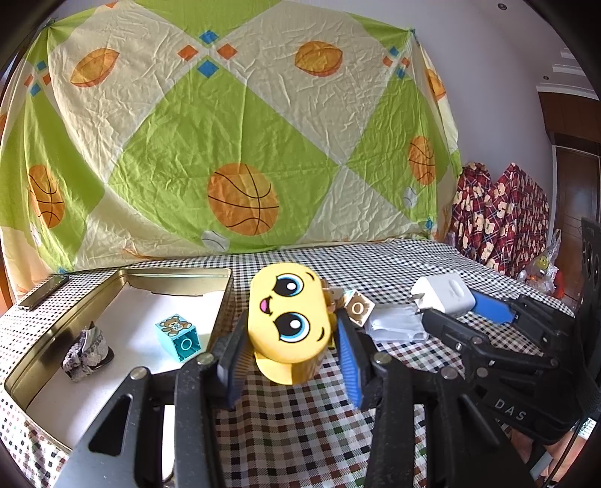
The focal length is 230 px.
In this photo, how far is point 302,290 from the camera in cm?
11.6

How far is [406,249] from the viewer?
0.557 meters

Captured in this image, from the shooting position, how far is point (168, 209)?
0.423 metres

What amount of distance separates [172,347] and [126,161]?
39.6cm

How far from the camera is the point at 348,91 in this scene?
461 millimetres

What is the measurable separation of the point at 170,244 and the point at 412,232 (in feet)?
2.213

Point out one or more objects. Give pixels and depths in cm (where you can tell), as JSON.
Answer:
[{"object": "checked cloth", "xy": [301, 424], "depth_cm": 14.1}, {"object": "tin", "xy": [177, 272], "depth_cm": 30.8}, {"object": "yellow toy", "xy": [287, 321], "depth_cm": 10.2}, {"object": "crumpled foil scrap", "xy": [85, 351]}, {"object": "blue cube", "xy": [178, 337], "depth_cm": 18.7}]

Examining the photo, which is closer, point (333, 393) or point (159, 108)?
point (333, 393)

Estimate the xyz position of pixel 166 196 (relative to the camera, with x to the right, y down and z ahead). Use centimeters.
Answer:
(-26.1, -12.4, 40.8)

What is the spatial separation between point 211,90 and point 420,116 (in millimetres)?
610

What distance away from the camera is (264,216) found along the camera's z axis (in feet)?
1.609

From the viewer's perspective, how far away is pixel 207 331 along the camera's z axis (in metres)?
0.245

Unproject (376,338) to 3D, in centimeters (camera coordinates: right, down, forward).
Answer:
(9.2, 9.1, 23.1)

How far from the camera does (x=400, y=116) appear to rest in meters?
0.528

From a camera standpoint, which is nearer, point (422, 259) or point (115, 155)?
point (115, 155)

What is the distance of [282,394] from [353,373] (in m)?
0.127

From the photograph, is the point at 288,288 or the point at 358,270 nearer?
the point at 288,288

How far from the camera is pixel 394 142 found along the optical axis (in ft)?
1.787
